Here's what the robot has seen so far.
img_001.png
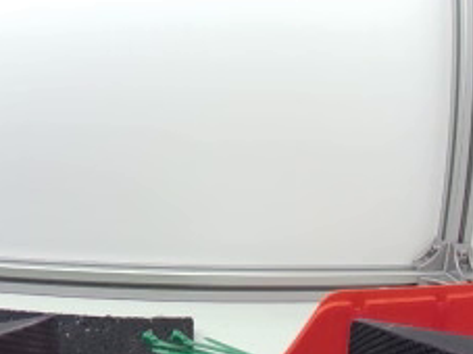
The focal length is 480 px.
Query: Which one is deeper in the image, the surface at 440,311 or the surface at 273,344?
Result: surface at 273,344
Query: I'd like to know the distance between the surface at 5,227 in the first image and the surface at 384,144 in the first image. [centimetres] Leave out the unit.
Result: 54.2
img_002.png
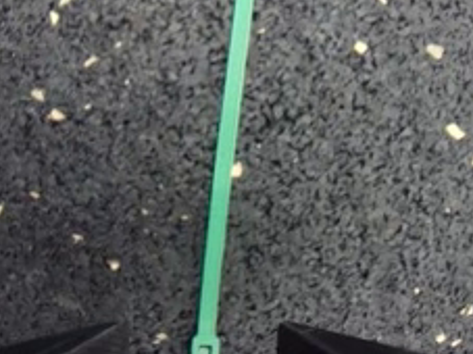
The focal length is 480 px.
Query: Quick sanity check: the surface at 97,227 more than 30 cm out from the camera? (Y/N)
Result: N
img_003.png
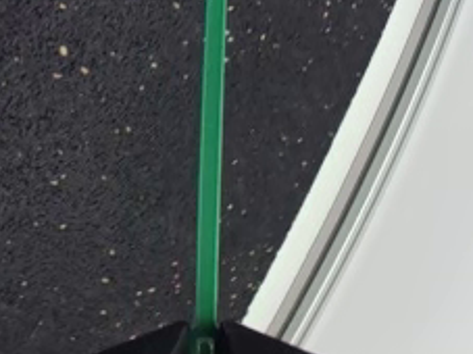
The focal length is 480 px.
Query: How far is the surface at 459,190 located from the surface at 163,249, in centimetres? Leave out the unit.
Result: 35.6
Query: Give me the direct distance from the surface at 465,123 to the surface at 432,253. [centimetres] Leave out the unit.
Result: 16.4
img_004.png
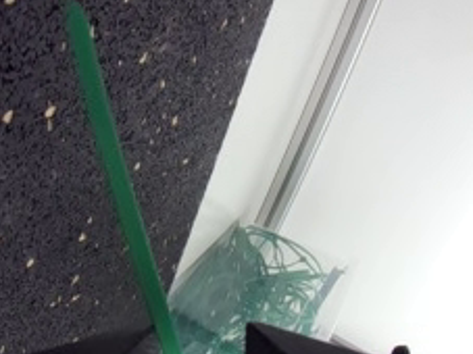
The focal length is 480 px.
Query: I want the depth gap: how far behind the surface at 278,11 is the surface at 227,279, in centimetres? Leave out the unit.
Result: 15.1
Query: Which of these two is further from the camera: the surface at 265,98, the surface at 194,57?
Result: surface at 265,98
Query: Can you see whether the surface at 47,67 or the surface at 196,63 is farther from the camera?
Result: surface at 196,63
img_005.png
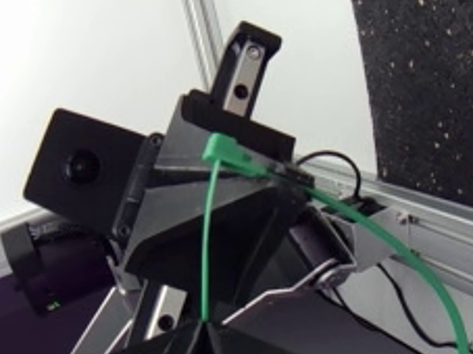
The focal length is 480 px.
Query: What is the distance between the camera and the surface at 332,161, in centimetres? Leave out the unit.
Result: 62.7
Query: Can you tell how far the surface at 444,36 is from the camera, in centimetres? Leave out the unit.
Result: 37.8
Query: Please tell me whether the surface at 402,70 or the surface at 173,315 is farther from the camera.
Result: surface at 402,70
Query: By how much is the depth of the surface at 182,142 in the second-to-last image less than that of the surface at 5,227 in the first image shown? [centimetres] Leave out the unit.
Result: 30.7
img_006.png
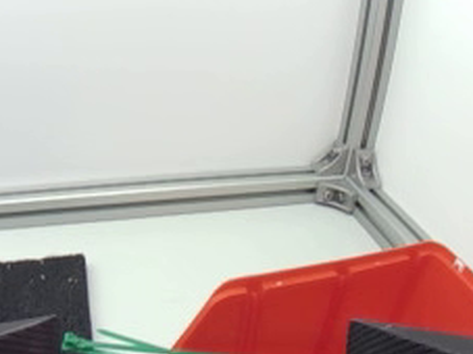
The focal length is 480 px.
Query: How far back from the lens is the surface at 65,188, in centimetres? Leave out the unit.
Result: 56.0
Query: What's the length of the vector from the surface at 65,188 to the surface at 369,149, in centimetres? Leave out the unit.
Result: 40.7
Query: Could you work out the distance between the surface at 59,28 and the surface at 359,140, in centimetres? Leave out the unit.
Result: 40.9
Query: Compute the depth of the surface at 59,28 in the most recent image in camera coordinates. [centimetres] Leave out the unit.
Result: 48.8
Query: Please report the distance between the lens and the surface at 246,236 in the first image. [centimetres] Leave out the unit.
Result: 64.0
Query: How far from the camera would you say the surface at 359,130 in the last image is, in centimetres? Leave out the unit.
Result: 62.7
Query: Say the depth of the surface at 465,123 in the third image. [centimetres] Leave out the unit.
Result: 53.5
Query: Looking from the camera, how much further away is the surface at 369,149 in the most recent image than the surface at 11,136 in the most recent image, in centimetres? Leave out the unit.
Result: 11.0
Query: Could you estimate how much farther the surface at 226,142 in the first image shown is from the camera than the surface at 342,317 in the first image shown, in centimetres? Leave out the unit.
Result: 30.1
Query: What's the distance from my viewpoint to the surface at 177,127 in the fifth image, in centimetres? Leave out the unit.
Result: 16.7
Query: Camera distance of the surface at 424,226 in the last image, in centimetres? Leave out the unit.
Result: 54.3
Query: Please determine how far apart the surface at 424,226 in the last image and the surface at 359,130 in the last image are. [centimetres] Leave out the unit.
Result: 16.0
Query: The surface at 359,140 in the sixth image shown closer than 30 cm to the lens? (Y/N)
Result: N
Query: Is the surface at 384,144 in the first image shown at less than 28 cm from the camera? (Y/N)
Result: N
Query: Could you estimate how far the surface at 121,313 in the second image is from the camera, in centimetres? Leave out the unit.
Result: 13.2
